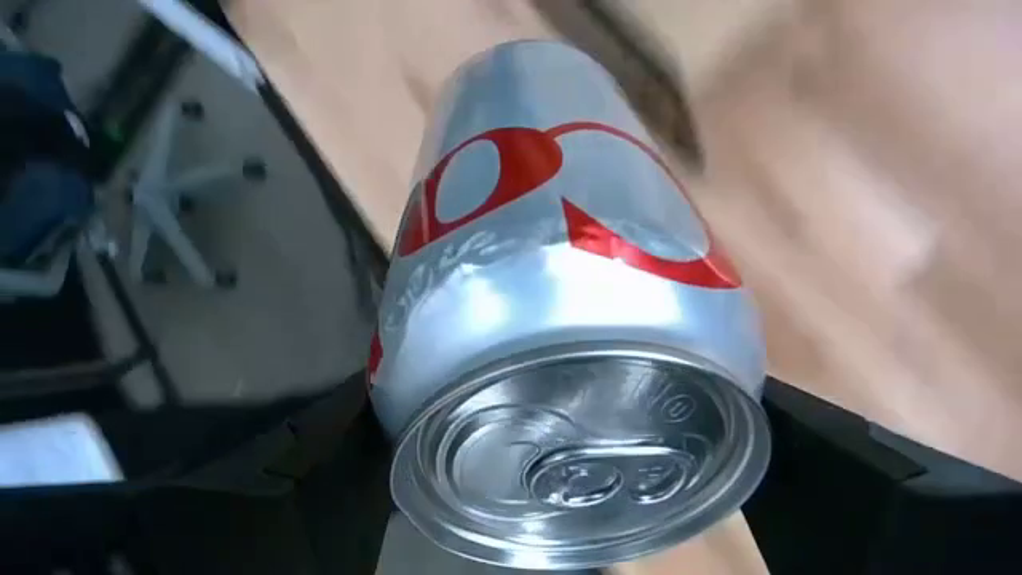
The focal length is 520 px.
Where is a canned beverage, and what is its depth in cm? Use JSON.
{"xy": [566, 356], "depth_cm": 7.0}
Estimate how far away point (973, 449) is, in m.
0.309
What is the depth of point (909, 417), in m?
0.322
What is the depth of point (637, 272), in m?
0.074
